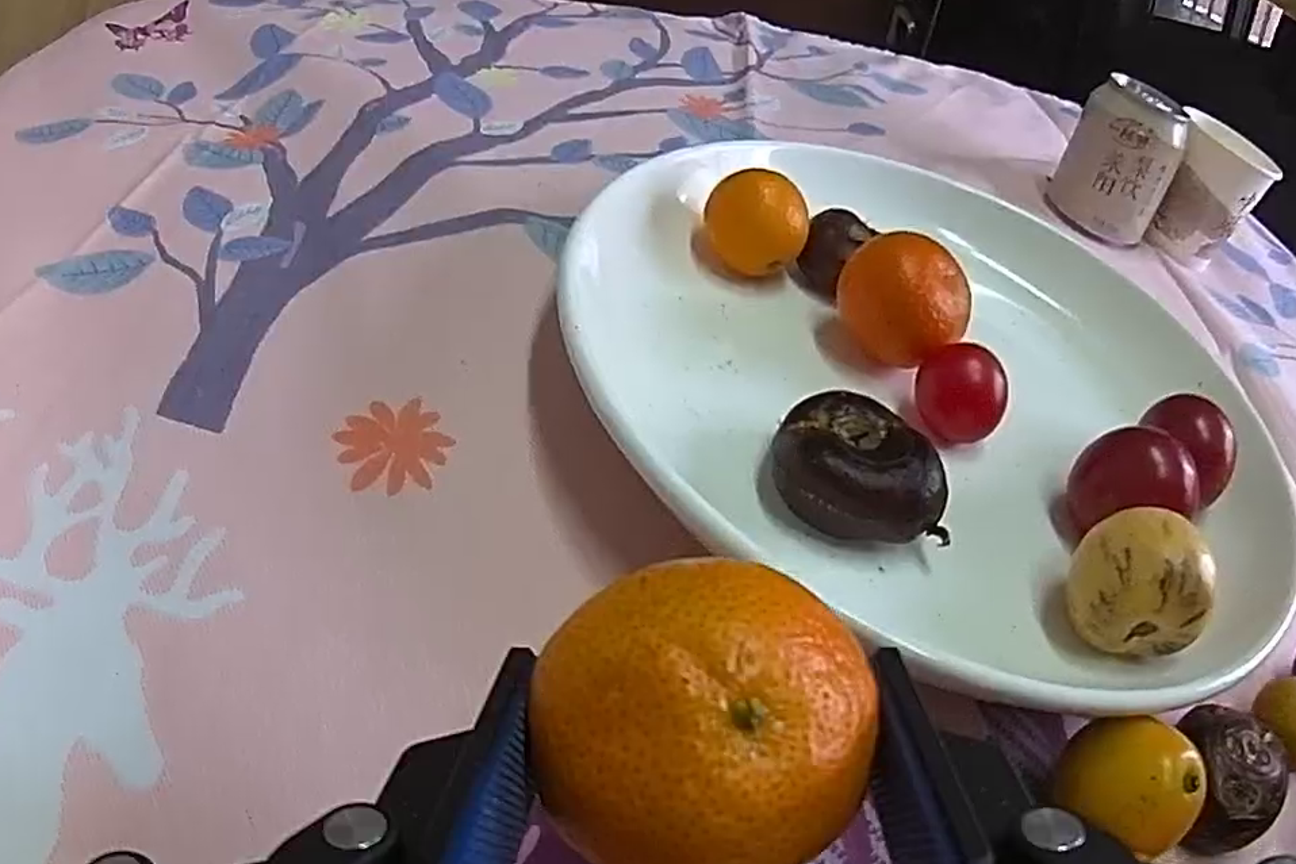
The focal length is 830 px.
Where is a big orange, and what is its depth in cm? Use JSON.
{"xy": [701, 707], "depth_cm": 9.2}
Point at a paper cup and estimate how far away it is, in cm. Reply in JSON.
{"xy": [1220, 183], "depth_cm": 39.0}
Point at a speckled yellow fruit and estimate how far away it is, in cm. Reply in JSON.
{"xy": [1145, 567], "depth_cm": 17.9}
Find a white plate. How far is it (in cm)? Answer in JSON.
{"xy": [694, 365], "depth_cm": 24.6}
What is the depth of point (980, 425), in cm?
23.8
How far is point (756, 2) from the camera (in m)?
0.996
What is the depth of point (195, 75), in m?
0.342
